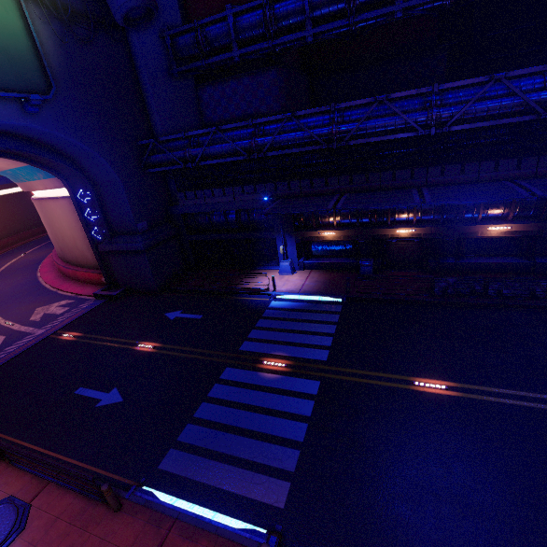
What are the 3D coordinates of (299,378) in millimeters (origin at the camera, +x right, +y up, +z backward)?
(1120, -4578, -12974)

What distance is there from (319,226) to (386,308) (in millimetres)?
8132

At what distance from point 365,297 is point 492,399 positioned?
8282 mm

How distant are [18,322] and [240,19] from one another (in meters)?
26.3

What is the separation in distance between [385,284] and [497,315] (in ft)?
19.6

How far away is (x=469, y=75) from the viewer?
29.0 metres

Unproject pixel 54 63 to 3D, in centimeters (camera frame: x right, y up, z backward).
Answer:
(-1200, 1153, -1649)

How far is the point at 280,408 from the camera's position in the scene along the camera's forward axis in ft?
38.3

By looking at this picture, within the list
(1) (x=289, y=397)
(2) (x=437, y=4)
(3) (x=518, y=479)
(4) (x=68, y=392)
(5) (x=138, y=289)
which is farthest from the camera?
(5) (x=138, y=289)

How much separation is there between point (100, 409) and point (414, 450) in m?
12.6

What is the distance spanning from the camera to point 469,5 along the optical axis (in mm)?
28844

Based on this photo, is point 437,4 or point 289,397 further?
point 437,4

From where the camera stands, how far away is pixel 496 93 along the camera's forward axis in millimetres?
14624

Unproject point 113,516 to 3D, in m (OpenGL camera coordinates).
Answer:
(-4.70, -7.15, -8.74)

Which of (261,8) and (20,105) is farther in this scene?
(261,8)

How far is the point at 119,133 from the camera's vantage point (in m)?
20.5

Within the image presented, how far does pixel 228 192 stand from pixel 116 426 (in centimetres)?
1629

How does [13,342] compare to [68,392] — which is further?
[13,342]

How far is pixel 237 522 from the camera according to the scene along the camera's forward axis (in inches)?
324

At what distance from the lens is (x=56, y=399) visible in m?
13.9

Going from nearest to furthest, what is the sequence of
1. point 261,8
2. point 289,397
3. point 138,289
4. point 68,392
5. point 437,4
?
point 289,397, point 68,392, point 437,4, point 261,8, point 138,289

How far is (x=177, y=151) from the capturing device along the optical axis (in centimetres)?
2097

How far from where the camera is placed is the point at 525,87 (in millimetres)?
14199
